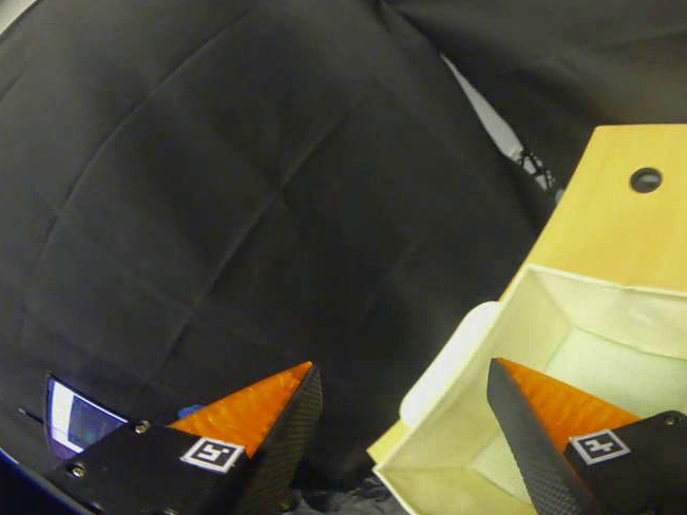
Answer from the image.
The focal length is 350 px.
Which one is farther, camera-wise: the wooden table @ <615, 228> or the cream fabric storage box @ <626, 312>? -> The wooden table
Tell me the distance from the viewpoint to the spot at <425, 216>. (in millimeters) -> ~814 mm
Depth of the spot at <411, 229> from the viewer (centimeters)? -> ~81.5 cm
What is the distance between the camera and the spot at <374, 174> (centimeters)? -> ~75.0 cm
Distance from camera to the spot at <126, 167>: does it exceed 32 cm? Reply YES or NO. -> YES
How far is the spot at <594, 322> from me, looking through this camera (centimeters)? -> ~29.0 cm
